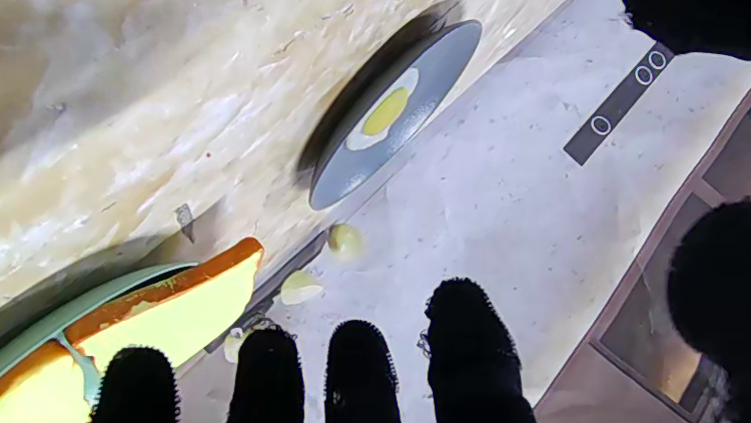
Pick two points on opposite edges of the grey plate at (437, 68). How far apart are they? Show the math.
Real span ~ 17.3 cm
Edge pixels: (311, 191), (479, 23)
Span in the image = sqrt((479 - 311)**2 + (191 - 23)**2) = 238 px
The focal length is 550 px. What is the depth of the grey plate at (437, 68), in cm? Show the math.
Distance from the camera = focal length * real span / span in the image = 550 * 17.3 / 238 = 40.0 cm
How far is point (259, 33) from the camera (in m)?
0.211
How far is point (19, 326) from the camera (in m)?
0.235
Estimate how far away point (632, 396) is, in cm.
65.8
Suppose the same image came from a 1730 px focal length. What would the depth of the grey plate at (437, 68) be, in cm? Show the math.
Distance from the camera = focal length * real span / span in the image = 1730 * 17.3 / 238 = 125.8 cm
